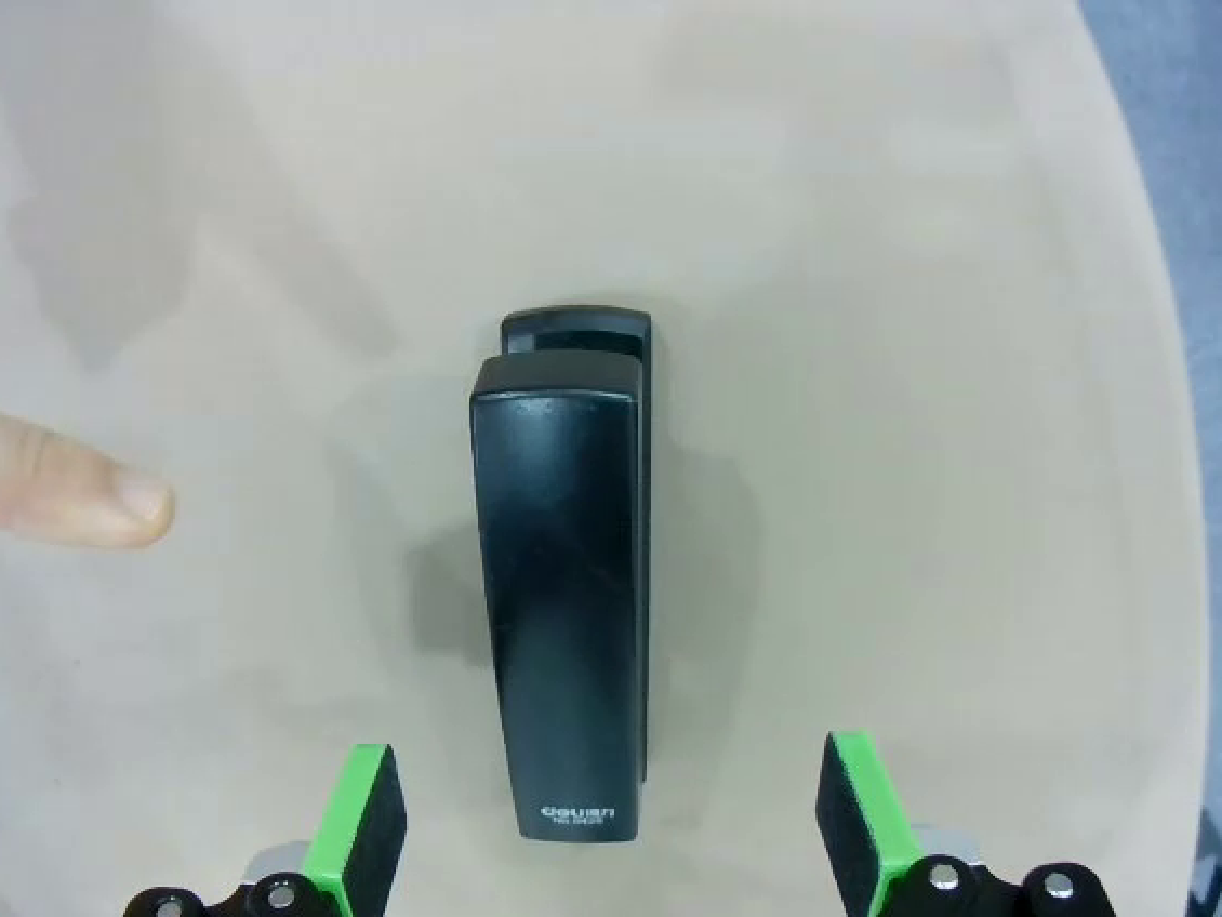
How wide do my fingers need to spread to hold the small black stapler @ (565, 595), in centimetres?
2.9 cm
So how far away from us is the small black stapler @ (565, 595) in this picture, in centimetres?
13.7 cm
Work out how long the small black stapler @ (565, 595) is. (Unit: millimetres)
119 mm
